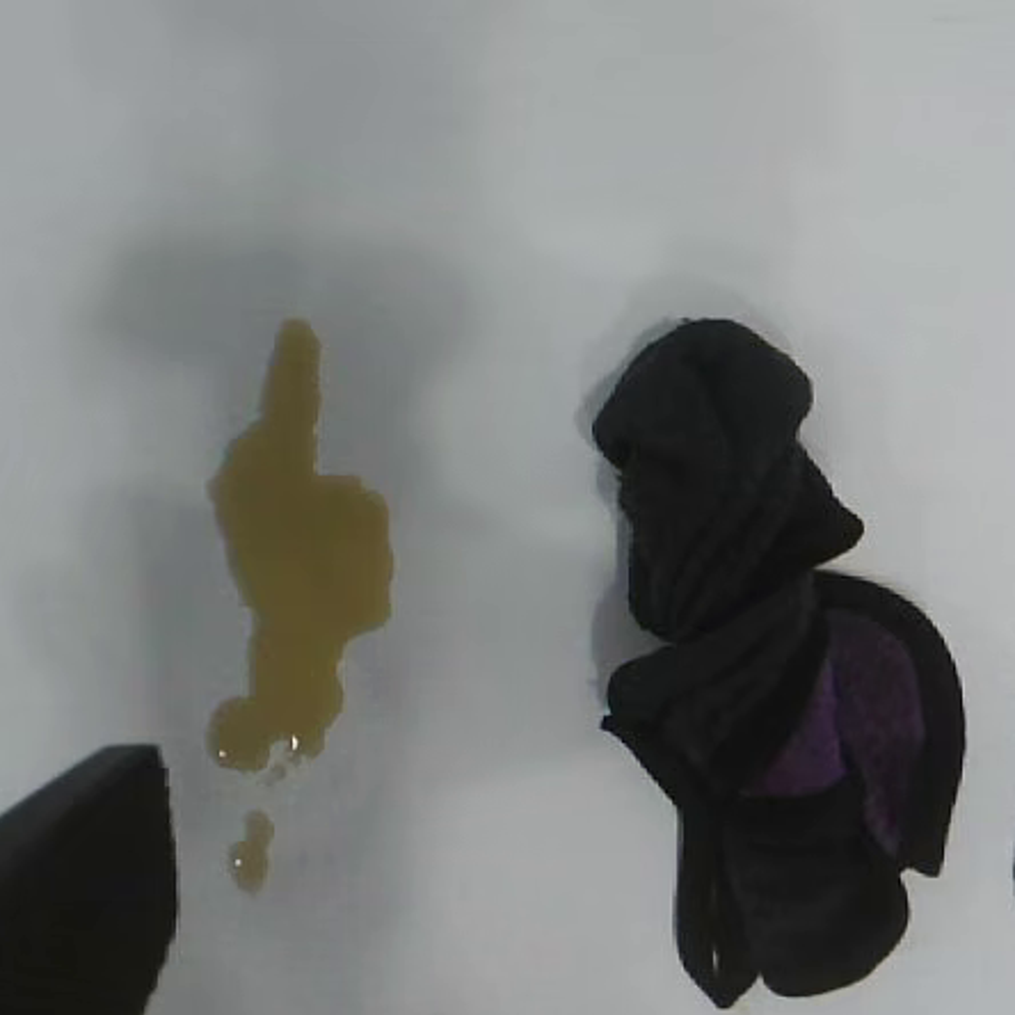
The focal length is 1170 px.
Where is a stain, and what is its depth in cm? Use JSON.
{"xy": [305, 536], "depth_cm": 29.4}
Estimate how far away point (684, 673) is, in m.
0.234
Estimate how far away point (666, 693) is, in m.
0.236
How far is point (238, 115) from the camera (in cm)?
31.0
